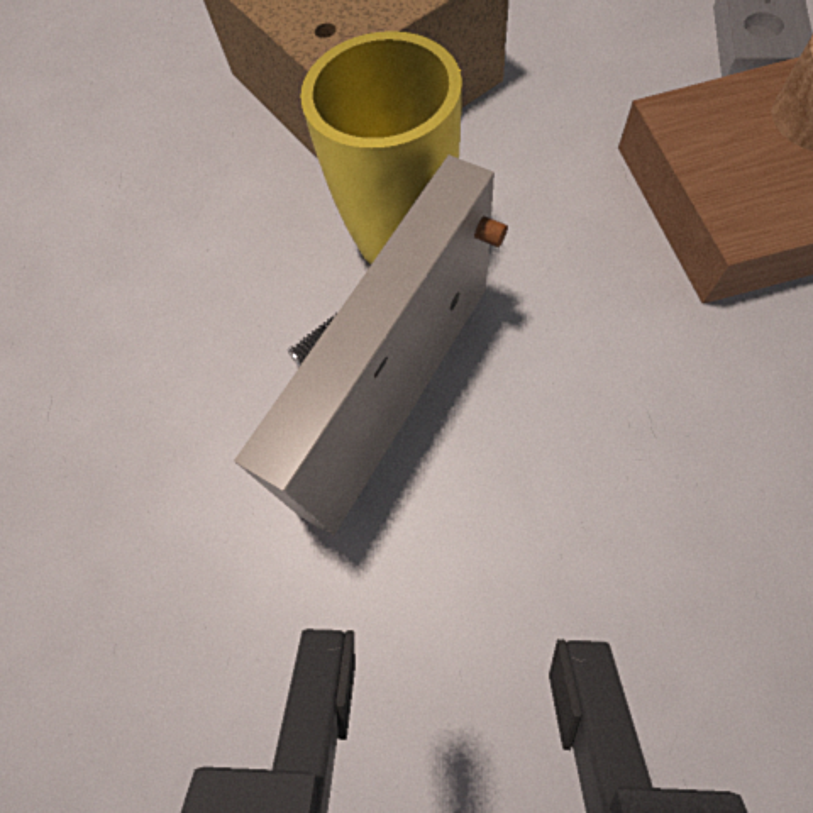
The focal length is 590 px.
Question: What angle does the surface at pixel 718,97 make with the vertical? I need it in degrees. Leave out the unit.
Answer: 90

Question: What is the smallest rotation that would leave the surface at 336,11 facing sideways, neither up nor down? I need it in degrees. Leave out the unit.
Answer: 90

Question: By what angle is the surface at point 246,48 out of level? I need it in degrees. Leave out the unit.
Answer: 90

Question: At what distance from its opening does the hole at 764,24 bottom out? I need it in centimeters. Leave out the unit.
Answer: 0.8

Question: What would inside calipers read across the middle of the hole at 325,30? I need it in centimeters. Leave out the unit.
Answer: 1.2

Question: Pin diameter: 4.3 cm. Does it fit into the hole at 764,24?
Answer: No.

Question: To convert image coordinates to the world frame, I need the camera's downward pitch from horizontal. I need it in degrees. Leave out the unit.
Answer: 67

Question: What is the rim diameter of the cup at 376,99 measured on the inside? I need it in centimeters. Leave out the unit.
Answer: 5.8

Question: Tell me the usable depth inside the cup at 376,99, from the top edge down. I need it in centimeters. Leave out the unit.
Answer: 9.5

